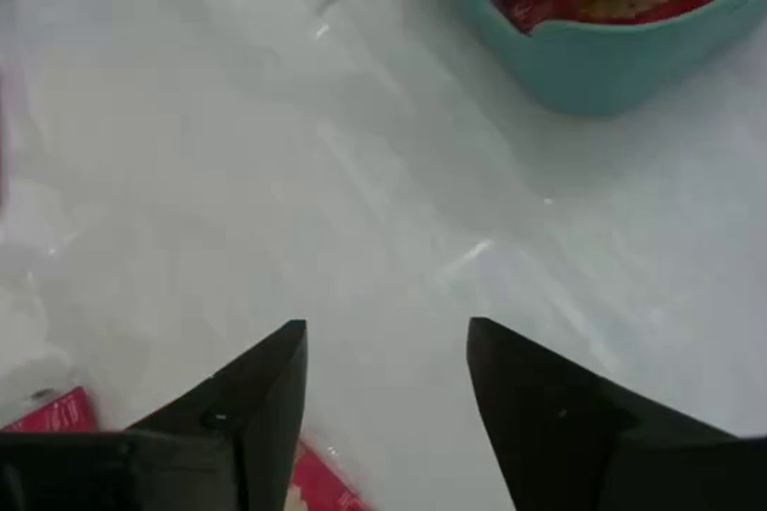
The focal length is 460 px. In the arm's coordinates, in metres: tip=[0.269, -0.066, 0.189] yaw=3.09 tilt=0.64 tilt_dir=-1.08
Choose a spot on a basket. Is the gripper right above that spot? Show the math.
Basket: at (610, 64)
Going straight down, the gripper lands at: (469, 340)
Offset right in the picture ≈ 0.075 m
Offset up in the picture ≈ 0.122 m
Picture right, in the arm's axes = (cos(yaw), sin(yaw)) = (cos(3.09), sin(3.09)) = (-0.999, 0.052)
Picture up, in the arm's axes = (-sin(yaw), cos(yaw)) = (-0.052, -0.999)
Move = offset right · picture right + offset up · picture up = 0.075 · (-0.999, 0.052) + 0.122 · (-0.052, -0.999) = (-0.081, -0.118) m
New position = tip + move = (0.269, -0.066) + (-0.081, -0.118) = (0.188, -0.184) m
Distance to move = √((-0.081)² + (-0.118)²) = 0.143 m
Lined up (within 0.02 m)? 0.143 ≥ 0.02, so no
